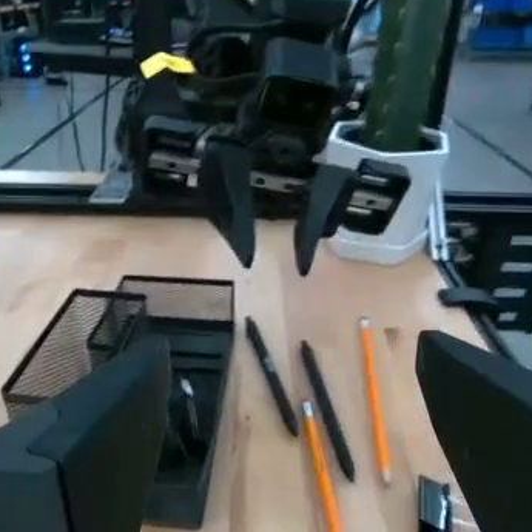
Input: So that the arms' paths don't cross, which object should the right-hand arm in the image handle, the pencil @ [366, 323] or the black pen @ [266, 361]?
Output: the pencil
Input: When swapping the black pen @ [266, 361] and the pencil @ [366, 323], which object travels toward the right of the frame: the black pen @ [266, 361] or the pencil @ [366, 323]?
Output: the black pen
